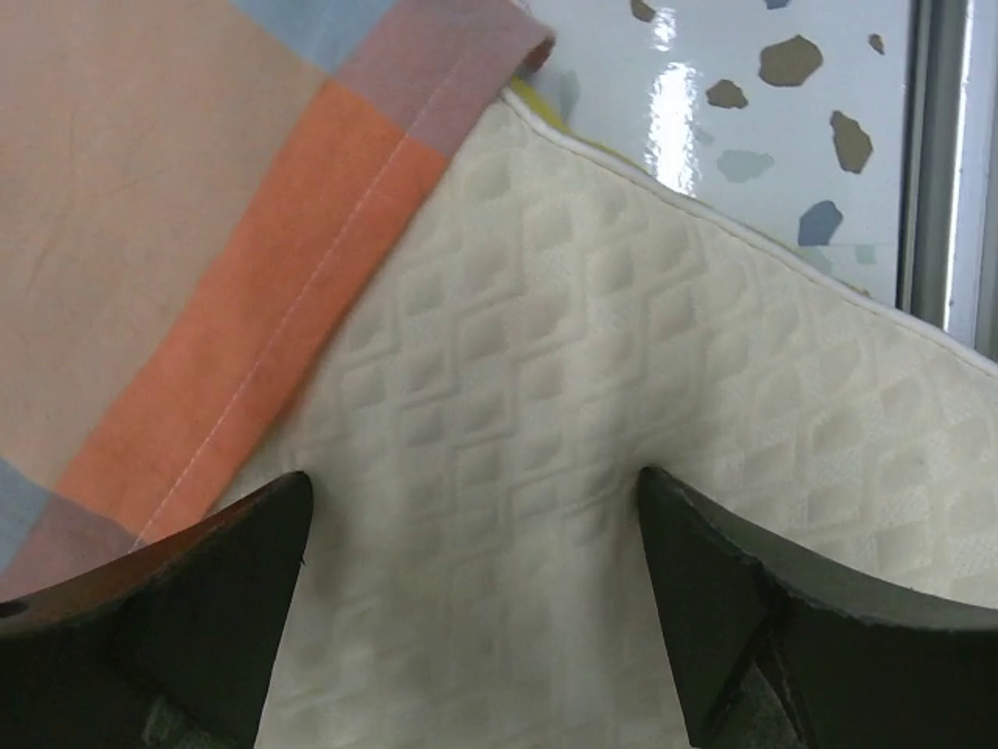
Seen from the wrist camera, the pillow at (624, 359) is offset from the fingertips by 3.6 centimeters right.
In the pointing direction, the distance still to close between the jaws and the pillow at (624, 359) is 2.0 centimeters.
